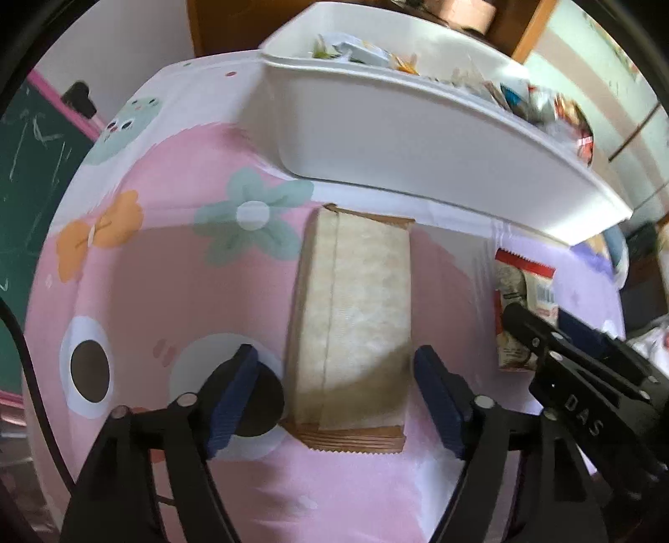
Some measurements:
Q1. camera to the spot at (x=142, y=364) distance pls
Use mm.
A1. Approximately 110 mm.

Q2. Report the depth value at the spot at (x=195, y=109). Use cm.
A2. Approximately 17.9 cm.

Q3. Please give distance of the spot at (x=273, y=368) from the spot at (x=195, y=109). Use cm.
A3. Approximately 24.1 cm.

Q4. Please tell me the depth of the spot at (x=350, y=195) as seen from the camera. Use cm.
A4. Approximately 15.7 cm.

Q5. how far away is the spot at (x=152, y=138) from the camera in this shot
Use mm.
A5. Approximately 163 mm.

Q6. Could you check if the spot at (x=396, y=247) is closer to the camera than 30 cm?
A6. Yep.

